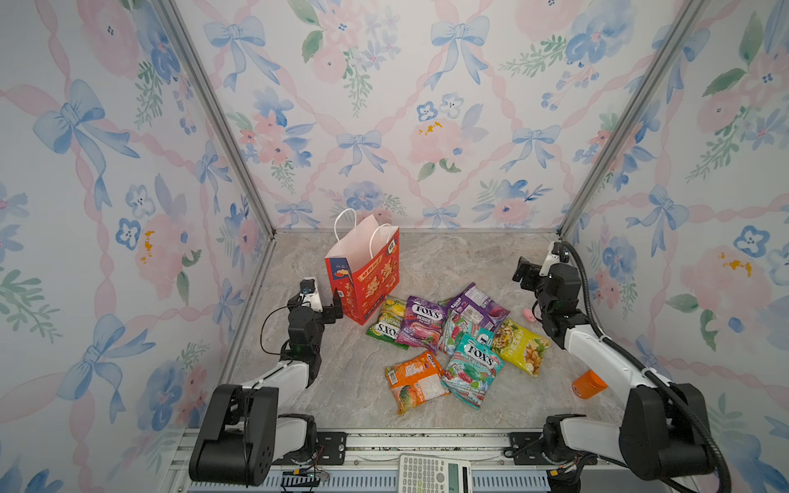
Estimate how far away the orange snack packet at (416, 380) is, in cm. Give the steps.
Endpoints: (407, 358), (424, 401)
Physical span ≈ 12.1 cm
Span in the image = √((424 - 407)² + (401 - 358)²) = 46 px
Focal length ≈ 310 px
Distance from the camera = focal length · physical span / span in the image = 310 · 12.1 / 46 = 81.5 cm
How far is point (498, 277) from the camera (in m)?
1.091
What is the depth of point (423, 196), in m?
1.153
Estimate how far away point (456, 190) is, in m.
1.129
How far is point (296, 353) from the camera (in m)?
0.703
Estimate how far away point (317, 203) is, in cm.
117.2
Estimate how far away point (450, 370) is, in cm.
84.3
